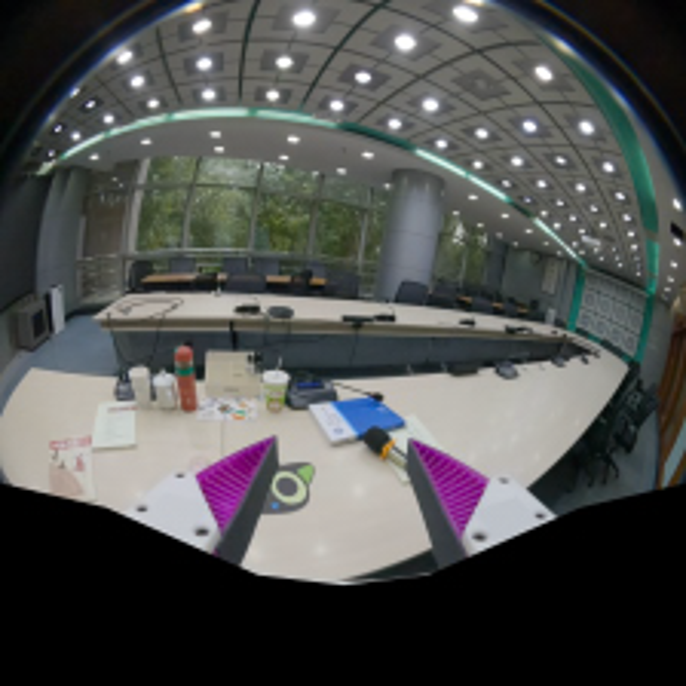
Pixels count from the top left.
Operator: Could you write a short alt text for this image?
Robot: A gripper with purple-lined fingers over a cluttered conference table.
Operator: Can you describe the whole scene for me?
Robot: A gripper with purple ribbed pads hovers over a light-coloured table scattered with papers, a blue-covered booklet, a red bottle, a cup and a black and orange microphone. Beyond it, more long tables stretch across a conference room with dark chairs and a thick round pillar. Many small lights dot the ceiling, and trees can be seen through the big windows.
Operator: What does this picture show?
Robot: It shows a large meeting room seen through a wide fisheye lens, with a gripper reaching over a pale table that holds bottles, papers, a cup and a microphone.
Operator: What's the z-distance of the pale table at pixel (338, 528) from the camera, in metres?
Robot: 0.50 m
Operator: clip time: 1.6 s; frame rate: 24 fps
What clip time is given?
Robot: The clip time given is 1.6 s.
